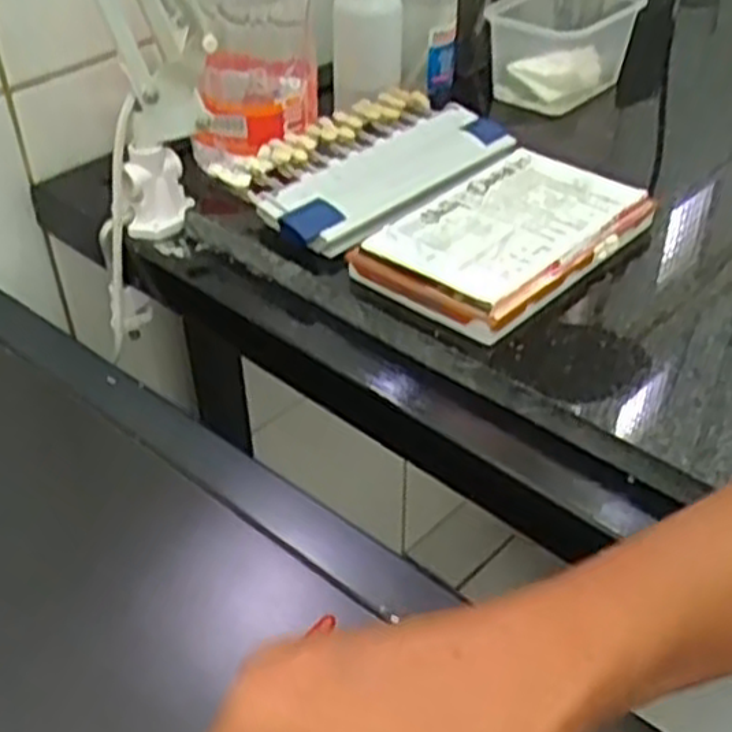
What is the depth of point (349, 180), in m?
0.53
